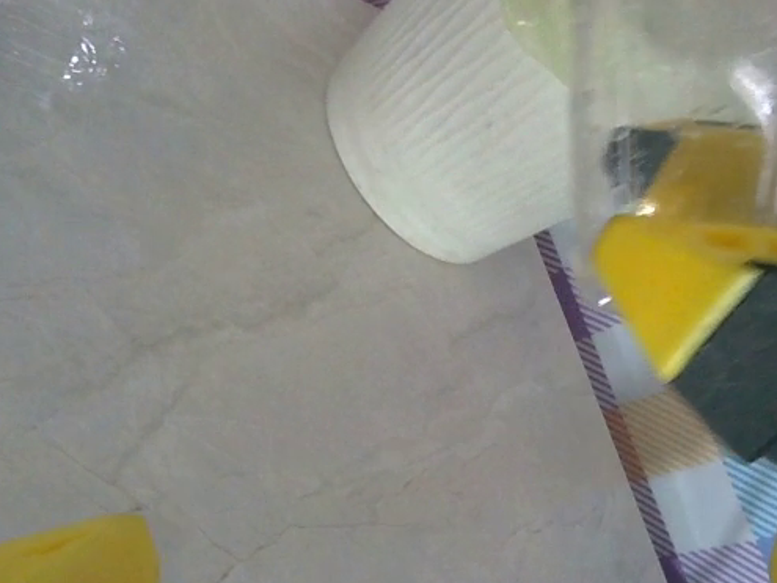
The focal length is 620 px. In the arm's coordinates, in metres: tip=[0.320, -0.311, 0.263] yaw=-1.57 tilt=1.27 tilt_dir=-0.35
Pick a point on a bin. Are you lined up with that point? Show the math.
Bin: at (452, 123)
Where the gripper would land, going straight down: below the image
Offset right in the image: about 0.118 m
Offset up in the image: about 0.335 m
Image right, in the arm's axes = (cos(yaw), sin(yaw)) = (cos(-1.57), sin(-1.57)) = (0.001, -1.000)
Image up, in the arm's axes = (-sin(yaw), cos(yaw)) = (1.000, 0.001)
Move = offset right * image right + offset up * image up = 0.118 * (0.001, -1.000) + 0.335 * (1.000, 0.001) = (0.335, -0.118) m
Goal = tip + move = (0.320, -0.311) + (0.335, -0.118) = (0.655, -0.429) m
Distance to move = sqrt(0.335^2 + (-0.118)^2) = 0.355 m
Lined up (within 0.02 m)? 0.355 >= 0.02, so no
